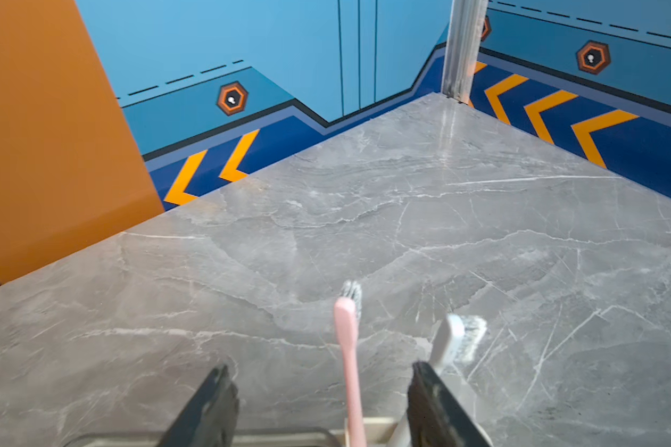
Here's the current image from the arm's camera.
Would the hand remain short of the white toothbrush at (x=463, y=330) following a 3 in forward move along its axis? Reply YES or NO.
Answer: NO
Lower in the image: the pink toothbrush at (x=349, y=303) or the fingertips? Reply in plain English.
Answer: In the image, the fingertips appear lower than the pink toothbrush at (x=349, y=303).
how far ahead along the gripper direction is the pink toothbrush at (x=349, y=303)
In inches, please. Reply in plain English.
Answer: 2.2 in in the pointing direction.
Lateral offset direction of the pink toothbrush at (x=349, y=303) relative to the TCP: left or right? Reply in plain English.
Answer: Easy: right.
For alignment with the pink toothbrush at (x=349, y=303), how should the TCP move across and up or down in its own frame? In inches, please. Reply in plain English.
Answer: The in-plane displacement from the gripper axis to the pink toothbrush at (x=349, y=303) amounts to 0.5 in to the right and 1.1 in down.
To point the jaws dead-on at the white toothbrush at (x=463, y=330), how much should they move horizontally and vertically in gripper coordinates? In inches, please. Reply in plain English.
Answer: Go 2.2 in to the right and 1.1 in down.
